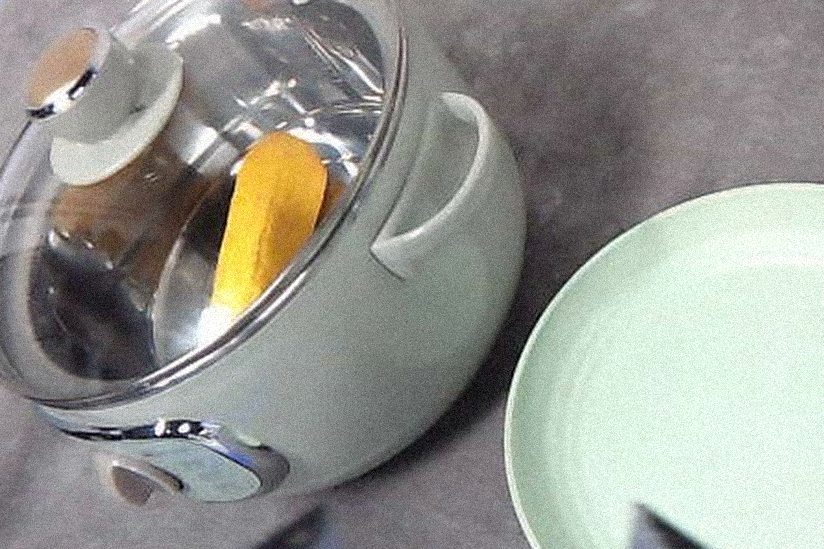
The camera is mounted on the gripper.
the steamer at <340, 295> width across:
0.22m
